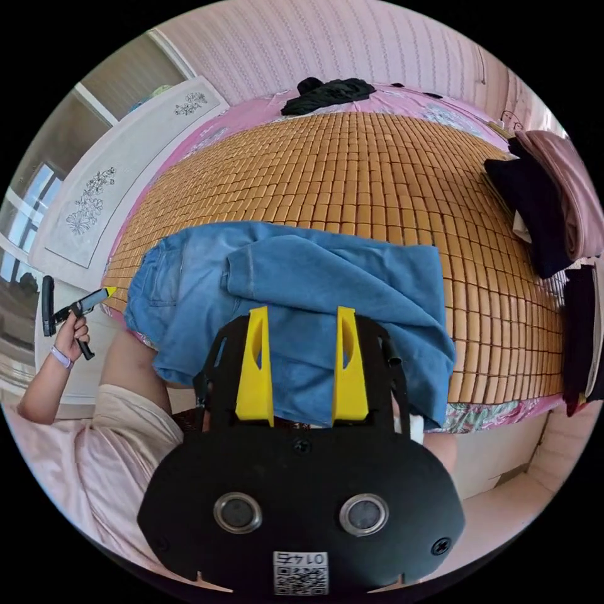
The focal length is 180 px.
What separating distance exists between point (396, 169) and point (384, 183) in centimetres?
6.1

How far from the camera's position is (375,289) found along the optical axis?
18.0cm

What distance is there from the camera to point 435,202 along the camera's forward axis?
21.5 centimetres

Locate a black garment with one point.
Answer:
[327, 92]

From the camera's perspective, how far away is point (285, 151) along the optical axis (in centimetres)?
35.2

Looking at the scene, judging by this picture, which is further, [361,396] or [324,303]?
[324,303]

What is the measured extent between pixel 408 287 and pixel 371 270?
0.158 ft

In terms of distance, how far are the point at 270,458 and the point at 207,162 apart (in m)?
0.804

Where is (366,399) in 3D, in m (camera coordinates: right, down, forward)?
(0.025, 0.036, 0.062)

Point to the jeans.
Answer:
(302, 270)

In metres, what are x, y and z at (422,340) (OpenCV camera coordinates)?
(0.128, 0.035, 0.163)

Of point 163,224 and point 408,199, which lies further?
point 163,224

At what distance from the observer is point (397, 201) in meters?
0.238

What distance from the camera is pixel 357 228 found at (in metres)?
0.240

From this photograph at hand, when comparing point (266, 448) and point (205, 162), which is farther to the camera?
point (205, 162)

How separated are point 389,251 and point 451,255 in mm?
101

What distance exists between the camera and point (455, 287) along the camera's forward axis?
0.181m

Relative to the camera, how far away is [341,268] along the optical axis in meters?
0.195

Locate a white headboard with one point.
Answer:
(119,183)

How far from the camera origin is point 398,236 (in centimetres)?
22.0
